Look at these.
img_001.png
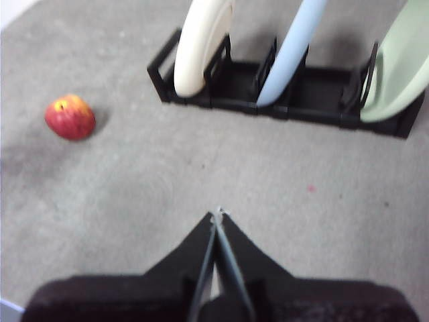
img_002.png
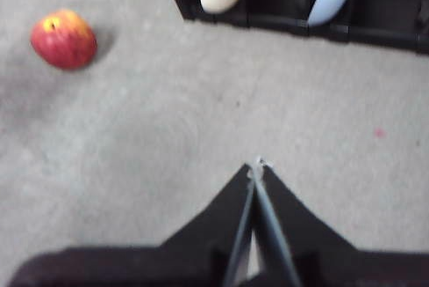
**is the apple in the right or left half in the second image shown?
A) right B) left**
B)

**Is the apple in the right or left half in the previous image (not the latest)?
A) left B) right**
A)

